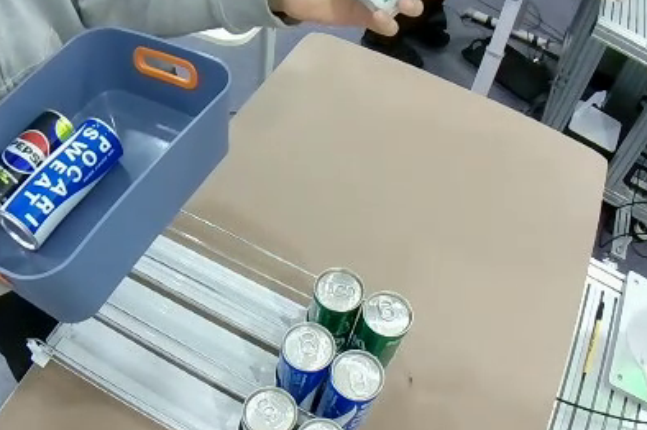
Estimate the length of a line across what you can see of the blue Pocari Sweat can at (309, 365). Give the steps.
True size: about 4.6 cm
Endpoints: (281, 355), (327, 372)
Size in pixels = sqrt((327 - 281)^2 + (372 - 355)^2) = 49 px
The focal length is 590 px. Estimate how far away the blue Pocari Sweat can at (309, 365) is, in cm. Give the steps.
Depth = focal length * true size / size in pixels = 590 * 4.6 / 49 = 55.4 cm
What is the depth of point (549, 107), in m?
2.038
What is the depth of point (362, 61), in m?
1.003
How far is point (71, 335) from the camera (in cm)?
69.2
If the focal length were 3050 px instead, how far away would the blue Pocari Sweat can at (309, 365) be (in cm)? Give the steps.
Depth = focal length * true size / size in pixels = 3050 * 4.6 / 49 = 286.3 cm
